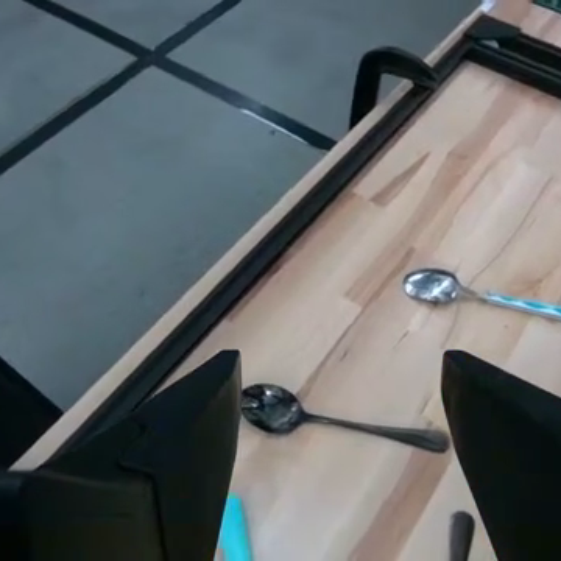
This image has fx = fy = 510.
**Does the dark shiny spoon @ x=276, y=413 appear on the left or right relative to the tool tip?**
Left

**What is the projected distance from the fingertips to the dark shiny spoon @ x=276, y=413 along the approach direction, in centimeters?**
24.2 centimeters

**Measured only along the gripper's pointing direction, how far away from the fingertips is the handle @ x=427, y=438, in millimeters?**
242 millimeters

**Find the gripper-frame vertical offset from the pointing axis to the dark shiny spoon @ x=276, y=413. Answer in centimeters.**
17.5 centimeters down

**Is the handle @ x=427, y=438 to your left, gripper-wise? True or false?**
False

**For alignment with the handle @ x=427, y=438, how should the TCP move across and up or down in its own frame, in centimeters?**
9.4 centimeters right; 19.8 centimeters down

